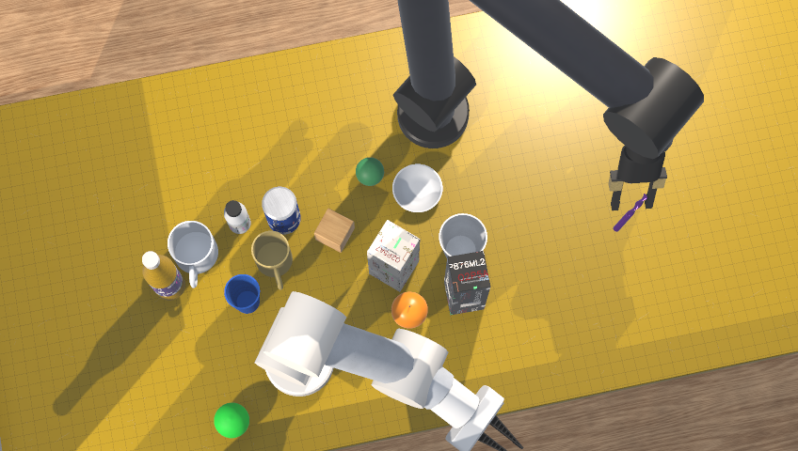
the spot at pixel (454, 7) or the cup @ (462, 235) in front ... The cup @ (462, 235).
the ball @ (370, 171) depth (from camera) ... 2.85 m.
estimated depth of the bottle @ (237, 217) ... 2.78 m.
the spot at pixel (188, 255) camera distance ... 2.86 m.
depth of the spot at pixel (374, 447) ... 3.52 m.
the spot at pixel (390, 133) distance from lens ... 2.92 m.
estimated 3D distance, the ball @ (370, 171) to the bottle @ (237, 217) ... 0.28 m.
